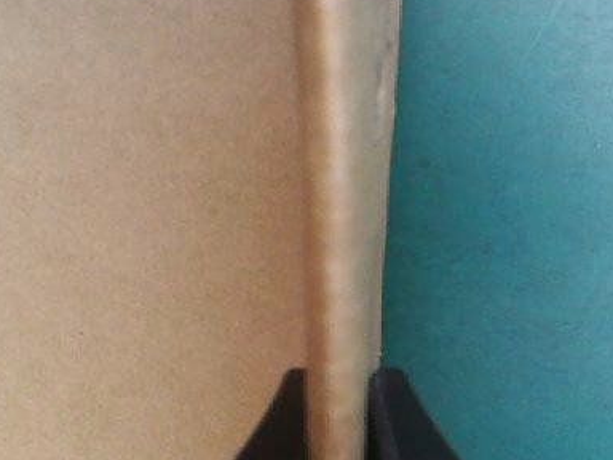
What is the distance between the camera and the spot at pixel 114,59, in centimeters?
18.0 centimeters.
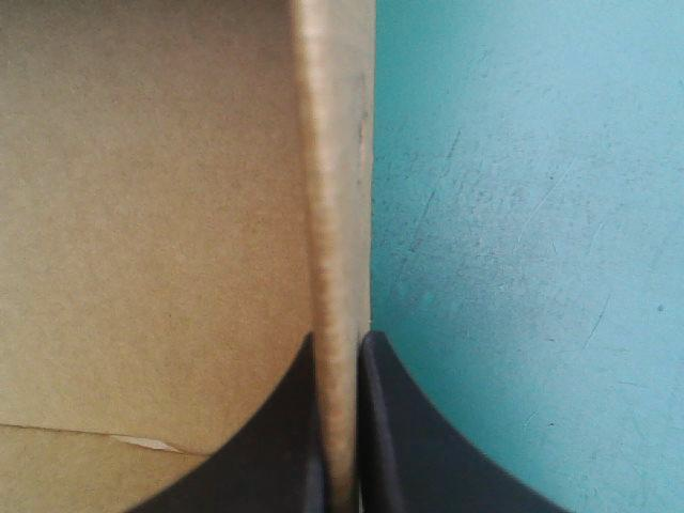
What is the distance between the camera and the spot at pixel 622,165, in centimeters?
39.3 centimeters.
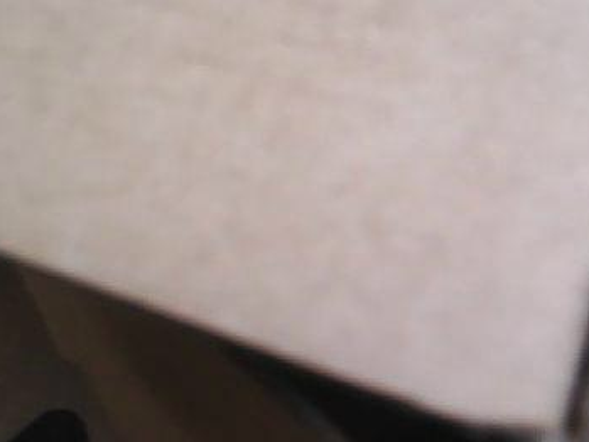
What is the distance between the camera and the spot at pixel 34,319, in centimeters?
25.9 centimeters.
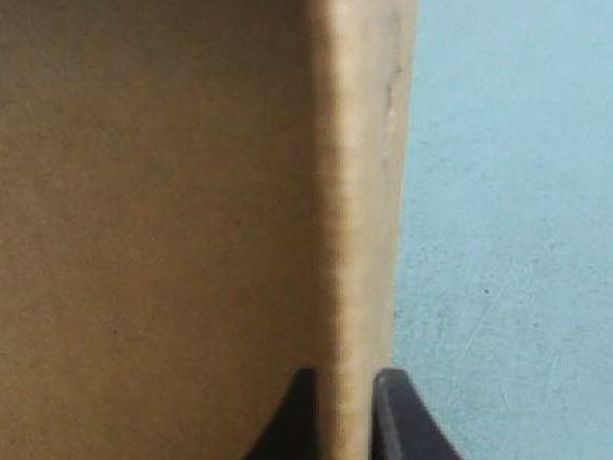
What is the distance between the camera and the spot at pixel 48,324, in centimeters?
20.1 centimeters.
